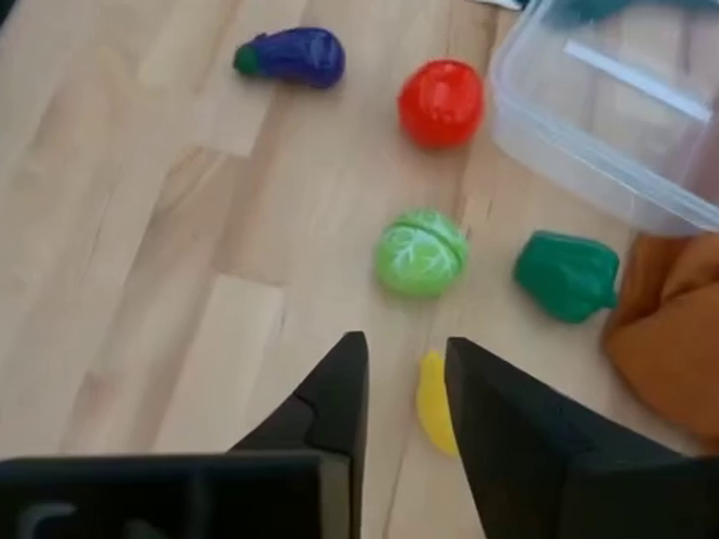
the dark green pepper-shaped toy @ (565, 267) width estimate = 2.1 inches.
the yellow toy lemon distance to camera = 9.9 inches.
